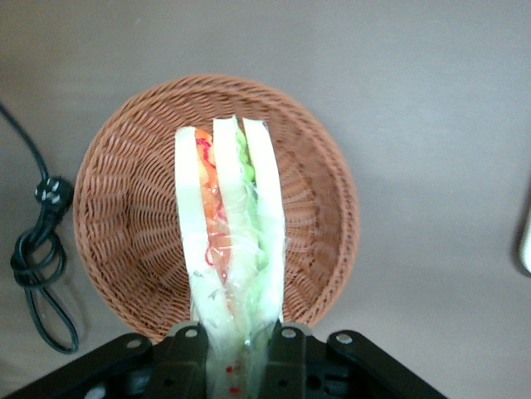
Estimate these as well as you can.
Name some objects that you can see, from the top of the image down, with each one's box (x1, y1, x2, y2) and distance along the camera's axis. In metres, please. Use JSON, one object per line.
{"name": "brown wicker basket", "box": [74, 75, 358, 342], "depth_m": 0.377}
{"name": "black power cord", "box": [0, 102, 79, 354], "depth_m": 0.361}

